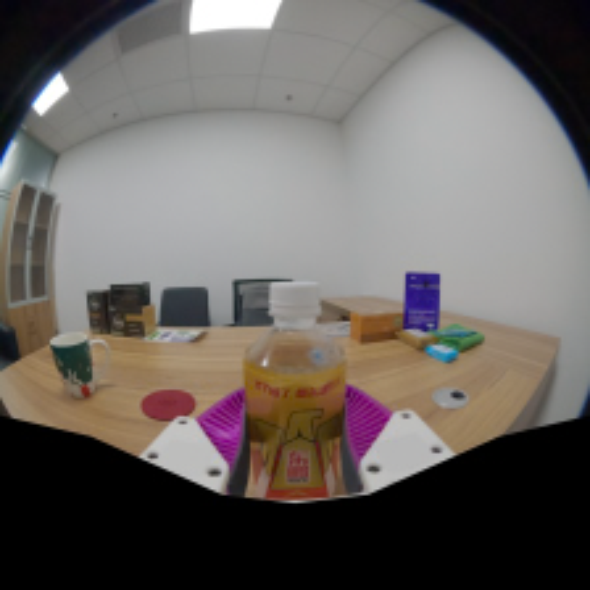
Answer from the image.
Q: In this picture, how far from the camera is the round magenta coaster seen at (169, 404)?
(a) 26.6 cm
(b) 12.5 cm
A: a
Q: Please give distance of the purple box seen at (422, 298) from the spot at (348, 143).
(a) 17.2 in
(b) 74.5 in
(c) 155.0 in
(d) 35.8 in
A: b
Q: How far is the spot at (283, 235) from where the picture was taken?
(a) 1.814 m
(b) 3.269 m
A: a
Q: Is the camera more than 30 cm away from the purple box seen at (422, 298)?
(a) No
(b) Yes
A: b
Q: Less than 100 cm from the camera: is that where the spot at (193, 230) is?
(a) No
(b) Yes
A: a
